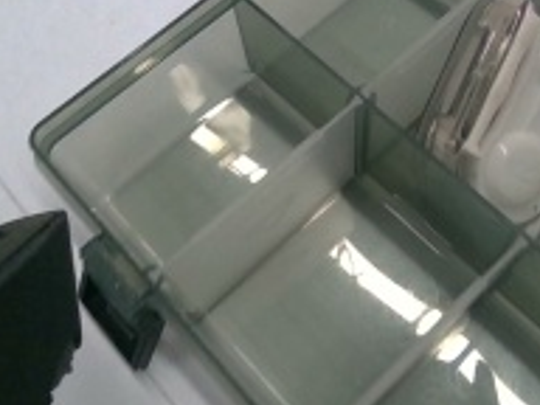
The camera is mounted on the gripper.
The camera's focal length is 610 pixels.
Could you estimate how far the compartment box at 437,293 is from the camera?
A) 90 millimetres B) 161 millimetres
B) 161 millimetres

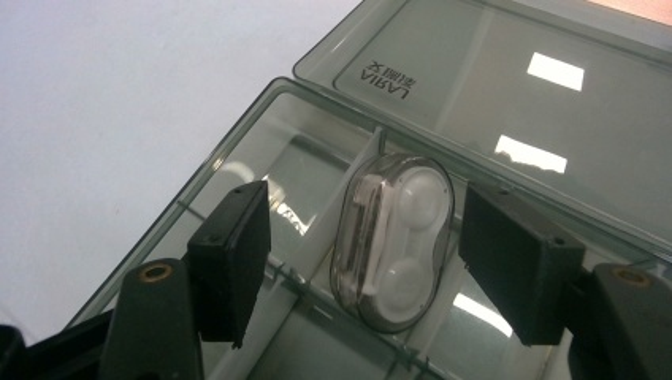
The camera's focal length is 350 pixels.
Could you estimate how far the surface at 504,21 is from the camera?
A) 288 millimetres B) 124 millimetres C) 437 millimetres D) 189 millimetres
D) 189 millimetres

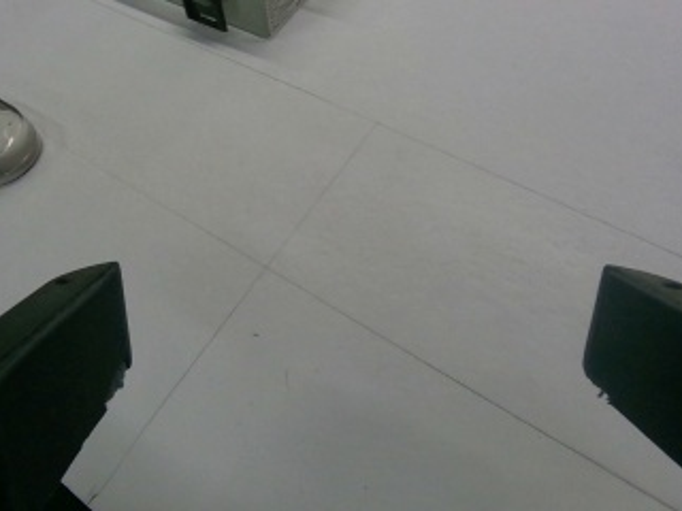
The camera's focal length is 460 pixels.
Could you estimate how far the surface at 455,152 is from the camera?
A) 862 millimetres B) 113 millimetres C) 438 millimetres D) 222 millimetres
D) 222 millimetres

